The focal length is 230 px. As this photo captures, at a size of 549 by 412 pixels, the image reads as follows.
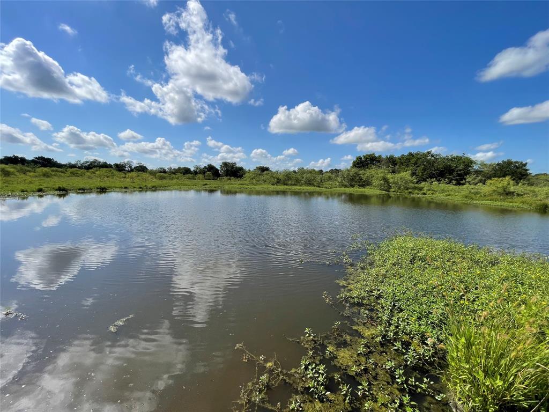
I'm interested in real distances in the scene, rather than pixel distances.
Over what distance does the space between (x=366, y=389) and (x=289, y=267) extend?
6978 mm

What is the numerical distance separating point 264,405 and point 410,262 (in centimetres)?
984

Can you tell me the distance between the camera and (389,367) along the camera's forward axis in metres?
5.17

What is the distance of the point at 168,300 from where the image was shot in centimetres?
828

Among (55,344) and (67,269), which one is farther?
(67,269)

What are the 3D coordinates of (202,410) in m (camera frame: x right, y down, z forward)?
(-1.36, 3.85, 4.34)

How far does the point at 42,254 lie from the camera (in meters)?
12.0

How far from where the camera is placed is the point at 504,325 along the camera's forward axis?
420 cm

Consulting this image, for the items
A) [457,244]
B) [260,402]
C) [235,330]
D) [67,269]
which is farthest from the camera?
[457,244]

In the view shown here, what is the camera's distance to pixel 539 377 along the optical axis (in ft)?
10.8

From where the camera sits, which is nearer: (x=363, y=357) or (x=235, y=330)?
(x=363, y=357)

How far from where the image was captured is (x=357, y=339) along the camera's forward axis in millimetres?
6281

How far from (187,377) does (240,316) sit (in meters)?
2.51

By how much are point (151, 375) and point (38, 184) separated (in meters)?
61.1

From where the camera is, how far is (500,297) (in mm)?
6117

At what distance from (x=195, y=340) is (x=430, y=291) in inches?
301

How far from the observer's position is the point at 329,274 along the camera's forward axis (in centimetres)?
1091

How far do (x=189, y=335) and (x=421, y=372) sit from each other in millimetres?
5863

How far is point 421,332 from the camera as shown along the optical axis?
5941 mm

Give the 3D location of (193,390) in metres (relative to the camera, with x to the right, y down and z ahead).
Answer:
(-1.67, 3.81, 4.75)

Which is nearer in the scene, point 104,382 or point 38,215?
point 104,382

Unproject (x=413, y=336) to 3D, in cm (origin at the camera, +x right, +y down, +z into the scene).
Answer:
(370, 345, 613)

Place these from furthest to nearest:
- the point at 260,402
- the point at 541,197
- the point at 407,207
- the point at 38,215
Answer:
the point at 541,197
the point at 407,207
the point at 38,215
the point at 260,402
